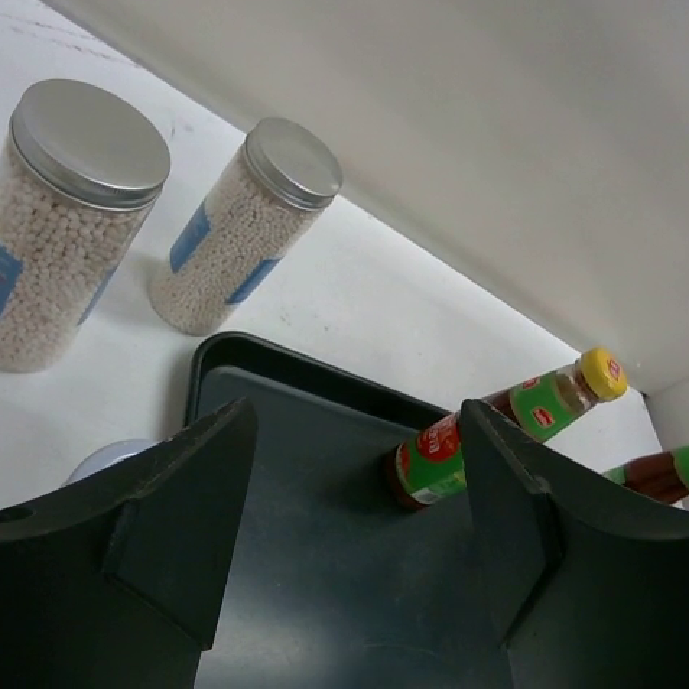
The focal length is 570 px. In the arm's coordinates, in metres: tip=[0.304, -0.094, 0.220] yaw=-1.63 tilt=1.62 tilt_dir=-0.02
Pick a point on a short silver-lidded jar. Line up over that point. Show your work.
Short silver-lidded jar: at (84, 162)
Going straight down, the gripper lands at: (82, 614)
Error right in the image ≈ -0.091 m
Error up in the image ≈ 0.108 m
Image right, in the arm's axes = (cos(yaw), sin(yaw)) = (cos(-1.63), sin(-1.63)) = (-0.059, -0.998)
Image up, in the arm's axes = (-sin(yaw), cos(yaw)) = (0.998, -0.059)
Move = error right × image right + error up × image up = -0.091 × (-0.059, -0.998) + 0.108 × (0.998, -0.059) = (0.113, 0.084) m
Target = tip + move = (0.304, -0.094) + (0.113, 0.084) = (0.417, -0.010) m
Length of the move = √(0.113² + 0.084²) = 0.141 m
Lined up already (within 0.02 m)? 0.141 ≥ 0.02, so no
